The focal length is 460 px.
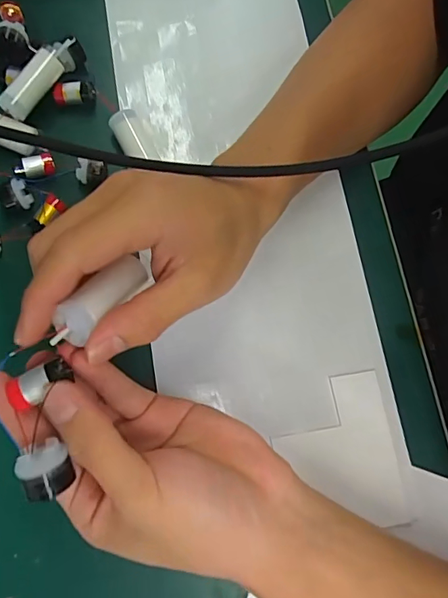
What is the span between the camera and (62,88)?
0.31 m

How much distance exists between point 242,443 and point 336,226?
6.25 inches

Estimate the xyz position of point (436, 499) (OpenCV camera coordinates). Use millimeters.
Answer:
(128, 121, 305)

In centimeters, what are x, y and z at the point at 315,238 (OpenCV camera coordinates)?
(6.0, -4.1, 31.0)

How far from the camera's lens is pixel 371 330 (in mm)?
317

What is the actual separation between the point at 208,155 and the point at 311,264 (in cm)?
10.8

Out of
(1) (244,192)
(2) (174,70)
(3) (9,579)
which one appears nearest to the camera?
(1) (244,192)

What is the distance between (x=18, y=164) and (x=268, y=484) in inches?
10.03

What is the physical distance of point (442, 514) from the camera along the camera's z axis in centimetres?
30.4

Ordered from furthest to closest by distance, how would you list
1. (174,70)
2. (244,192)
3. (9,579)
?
(174,70) → (9,579) → (244,192)

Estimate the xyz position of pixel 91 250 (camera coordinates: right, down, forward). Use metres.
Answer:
(-0.054, -0.020, 0.183)

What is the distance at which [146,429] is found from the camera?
23.1 centimetres

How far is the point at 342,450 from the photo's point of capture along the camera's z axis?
304 millimetres

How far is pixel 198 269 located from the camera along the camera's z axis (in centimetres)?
20.7

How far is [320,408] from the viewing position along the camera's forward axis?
12.10 inches

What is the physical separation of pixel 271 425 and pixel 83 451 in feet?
0.47

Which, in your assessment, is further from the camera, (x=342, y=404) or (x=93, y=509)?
(x=342, y=404)

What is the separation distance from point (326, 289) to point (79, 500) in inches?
7.72

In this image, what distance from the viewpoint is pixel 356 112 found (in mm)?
283

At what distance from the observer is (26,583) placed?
269 millimetres

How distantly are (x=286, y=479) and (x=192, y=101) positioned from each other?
259 mm

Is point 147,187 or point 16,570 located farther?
point 16,570
